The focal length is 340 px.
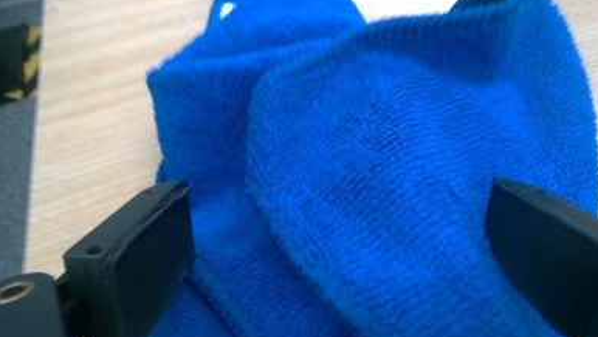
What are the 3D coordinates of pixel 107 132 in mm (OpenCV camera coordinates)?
(-82, -16, 144)

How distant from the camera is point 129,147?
139 millimetres

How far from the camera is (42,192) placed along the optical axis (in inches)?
5.20

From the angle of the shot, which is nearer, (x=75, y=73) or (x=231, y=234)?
(x=231, y=234)

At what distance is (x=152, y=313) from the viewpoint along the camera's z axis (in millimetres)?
72

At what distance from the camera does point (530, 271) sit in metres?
0.08

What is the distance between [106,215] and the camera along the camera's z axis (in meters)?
0.12

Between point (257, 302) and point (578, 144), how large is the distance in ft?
0.34

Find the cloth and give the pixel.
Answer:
(406,181)

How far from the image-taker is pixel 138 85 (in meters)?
0.15

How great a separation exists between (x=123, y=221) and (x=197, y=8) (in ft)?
0.48

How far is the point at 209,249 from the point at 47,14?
181 millimetres

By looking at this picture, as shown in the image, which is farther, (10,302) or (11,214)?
(11,214)

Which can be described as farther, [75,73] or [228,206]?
[75,73]

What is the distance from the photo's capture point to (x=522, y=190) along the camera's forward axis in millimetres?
81

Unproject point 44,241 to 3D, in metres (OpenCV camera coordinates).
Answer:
(-0.094, 0.027, 0.122)

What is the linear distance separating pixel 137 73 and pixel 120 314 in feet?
0.43

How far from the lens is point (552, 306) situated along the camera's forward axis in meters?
0.07
